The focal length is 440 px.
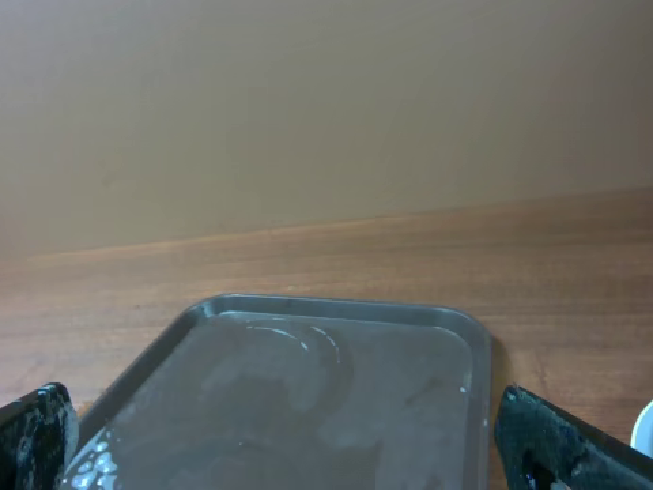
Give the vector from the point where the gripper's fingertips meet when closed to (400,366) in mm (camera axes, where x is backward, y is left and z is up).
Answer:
(-267, -68, -63)

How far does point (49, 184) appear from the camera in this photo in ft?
2.193

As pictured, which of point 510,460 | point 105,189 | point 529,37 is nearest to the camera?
point 510,460

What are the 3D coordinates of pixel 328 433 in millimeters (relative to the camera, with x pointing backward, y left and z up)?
(-312, -1, -133)

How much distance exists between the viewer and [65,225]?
0.703 m

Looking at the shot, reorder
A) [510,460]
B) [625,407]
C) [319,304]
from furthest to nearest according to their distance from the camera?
[319,304] → [625,407] → [510,460]

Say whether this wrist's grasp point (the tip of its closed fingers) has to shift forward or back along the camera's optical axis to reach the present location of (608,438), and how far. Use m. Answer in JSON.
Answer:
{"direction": "back", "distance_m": 0.021}

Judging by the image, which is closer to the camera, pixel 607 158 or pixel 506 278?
pixel 506 278

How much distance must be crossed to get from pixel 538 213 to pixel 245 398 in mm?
425

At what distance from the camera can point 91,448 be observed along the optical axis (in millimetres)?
327

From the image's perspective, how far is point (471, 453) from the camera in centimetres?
28.3

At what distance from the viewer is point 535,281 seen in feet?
1.448

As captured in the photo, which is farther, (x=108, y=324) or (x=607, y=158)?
(x=607, y=158)

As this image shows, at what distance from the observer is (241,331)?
43.7 centimetres

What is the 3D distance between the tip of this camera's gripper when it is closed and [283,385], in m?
0.279

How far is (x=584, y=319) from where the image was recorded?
0.384m

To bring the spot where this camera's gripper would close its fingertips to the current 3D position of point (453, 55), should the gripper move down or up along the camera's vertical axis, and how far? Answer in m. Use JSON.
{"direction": "up", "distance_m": 0.257}

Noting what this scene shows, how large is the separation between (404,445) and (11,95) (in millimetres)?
694

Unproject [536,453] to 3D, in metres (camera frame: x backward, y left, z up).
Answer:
(-0.085, -0.038, -0.038)

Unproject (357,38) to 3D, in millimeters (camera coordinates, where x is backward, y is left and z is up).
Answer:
(-530, -35, 246)

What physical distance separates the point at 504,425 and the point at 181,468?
275 millimetres

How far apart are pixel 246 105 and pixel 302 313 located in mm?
299

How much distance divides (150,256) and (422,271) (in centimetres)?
39.9

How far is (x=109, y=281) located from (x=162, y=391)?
0.282m

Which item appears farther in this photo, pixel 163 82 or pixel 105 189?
pixel 105 189

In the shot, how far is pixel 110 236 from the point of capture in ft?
2.307

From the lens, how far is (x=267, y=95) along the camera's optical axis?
571 mm
